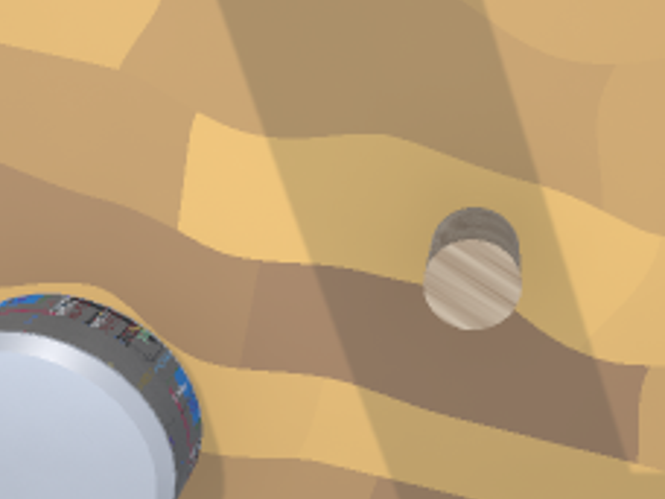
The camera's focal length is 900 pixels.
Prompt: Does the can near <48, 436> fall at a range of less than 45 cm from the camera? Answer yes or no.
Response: Yes.

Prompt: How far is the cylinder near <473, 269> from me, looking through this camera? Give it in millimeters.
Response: Close to 235 mm.

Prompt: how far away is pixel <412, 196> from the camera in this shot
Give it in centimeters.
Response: 26.0 cm or so.

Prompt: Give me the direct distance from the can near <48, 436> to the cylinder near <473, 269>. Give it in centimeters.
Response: Somewhere around 13.1 cm.

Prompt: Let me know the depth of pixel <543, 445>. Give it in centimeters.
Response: It's about 28.1 cm away.

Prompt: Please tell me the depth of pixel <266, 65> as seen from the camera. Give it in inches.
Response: I'd estimate 10.0 in.

